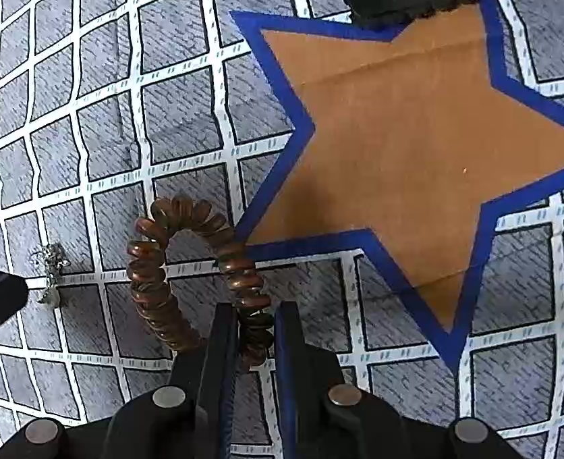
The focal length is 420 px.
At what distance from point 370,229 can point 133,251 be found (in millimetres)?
81

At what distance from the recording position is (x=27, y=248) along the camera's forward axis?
0.670 ft

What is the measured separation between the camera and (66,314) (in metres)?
0.20

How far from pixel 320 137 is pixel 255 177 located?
3.0 cm

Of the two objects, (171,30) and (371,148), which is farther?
(171,30)

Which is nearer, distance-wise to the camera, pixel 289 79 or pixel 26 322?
pixel 289 79

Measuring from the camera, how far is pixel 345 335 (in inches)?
6.01

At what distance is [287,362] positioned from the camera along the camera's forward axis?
0.09m

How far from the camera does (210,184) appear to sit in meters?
0.16

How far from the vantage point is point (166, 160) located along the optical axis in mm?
170

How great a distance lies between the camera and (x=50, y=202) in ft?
0.64

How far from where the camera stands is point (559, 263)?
0.413 feet

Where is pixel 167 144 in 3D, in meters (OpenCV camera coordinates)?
(-0.048, -0.036, 0.169)

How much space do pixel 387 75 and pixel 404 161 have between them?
0.03 m

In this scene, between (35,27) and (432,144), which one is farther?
(35,27)

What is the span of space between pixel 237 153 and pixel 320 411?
0.360 feet

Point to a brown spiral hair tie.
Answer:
(189, 271)

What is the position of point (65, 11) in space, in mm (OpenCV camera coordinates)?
(-119, -121, 185)
